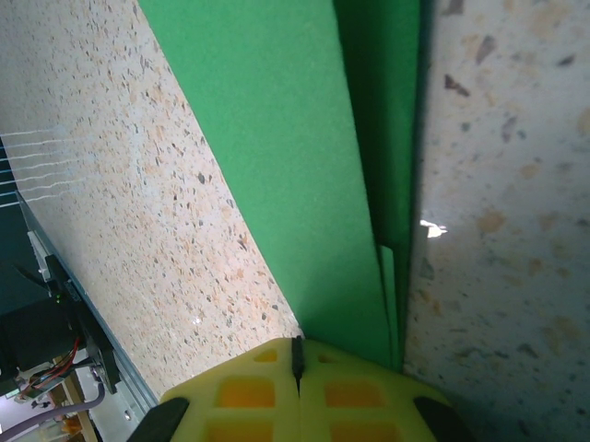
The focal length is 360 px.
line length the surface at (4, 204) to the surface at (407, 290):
28.0 inches.
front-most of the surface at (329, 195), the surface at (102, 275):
The surface at (329, 195).
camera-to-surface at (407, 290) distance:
2.5 inches.
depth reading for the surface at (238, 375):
2.8 inches.
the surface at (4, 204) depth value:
22.7 inches.
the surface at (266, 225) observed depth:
3.2 inches.
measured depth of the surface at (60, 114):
8.5 inches.
